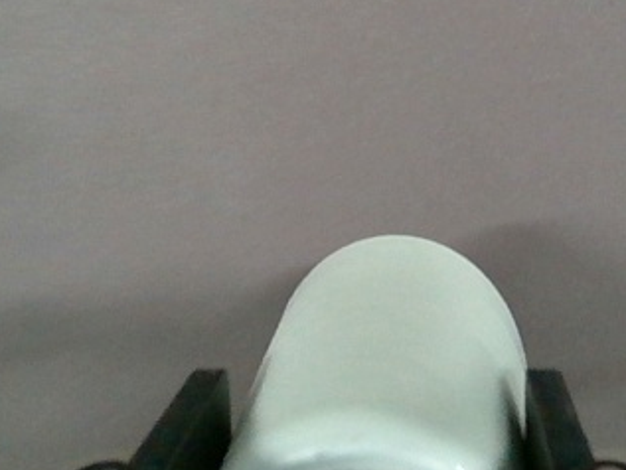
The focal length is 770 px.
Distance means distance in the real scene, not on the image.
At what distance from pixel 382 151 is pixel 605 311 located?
0.304ft

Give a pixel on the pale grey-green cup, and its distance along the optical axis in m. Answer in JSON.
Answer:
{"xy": [384, 364], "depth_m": 0.146}

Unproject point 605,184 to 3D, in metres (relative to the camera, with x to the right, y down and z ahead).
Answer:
(0.096, -0.016, 0.242)

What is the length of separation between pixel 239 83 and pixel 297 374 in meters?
0.133

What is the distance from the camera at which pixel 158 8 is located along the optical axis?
0.836 feet

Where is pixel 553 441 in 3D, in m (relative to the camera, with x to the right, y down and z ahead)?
(0.040, 0.035, 0.128)

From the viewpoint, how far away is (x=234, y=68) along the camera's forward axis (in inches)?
10.04

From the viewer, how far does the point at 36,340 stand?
292mm

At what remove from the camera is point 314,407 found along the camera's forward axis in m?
0.134

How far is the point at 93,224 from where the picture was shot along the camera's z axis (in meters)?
0.277

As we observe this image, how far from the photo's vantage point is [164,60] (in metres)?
0.259

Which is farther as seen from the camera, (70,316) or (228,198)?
(70,316)

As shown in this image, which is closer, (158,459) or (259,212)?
(158,459)

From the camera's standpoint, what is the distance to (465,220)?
0.253m

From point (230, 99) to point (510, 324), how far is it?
120 millimetres

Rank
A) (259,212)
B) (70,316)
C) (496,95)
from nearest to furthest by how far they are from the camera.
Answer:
1. (496,95)
2. (259,212)
3. (70,316)

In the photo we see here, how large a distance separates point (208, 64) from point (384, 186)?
0.234 ft

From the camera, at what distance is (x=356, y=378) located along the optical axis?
142 mm
